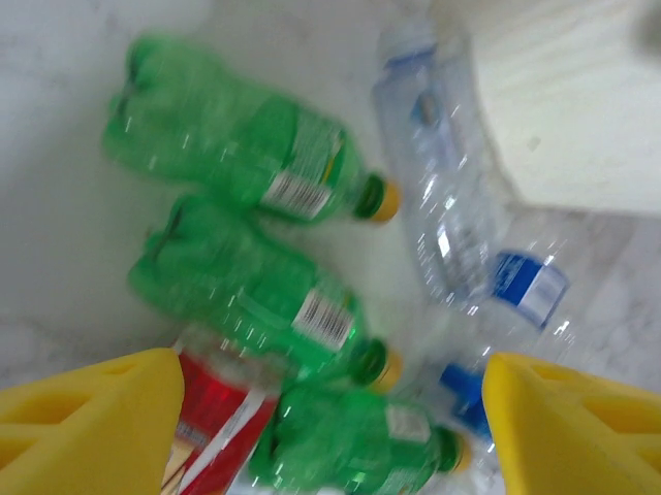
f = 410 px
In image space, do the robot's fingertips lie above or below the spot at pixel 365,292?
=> below
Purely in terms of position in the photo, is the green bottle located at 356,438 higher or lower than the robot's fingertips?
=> lower
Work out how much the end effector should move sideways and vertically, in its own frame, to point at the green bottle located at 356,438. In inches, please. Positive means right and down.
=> 0.5, 5.2
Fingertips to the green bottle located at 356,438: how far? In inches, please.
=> 6.0
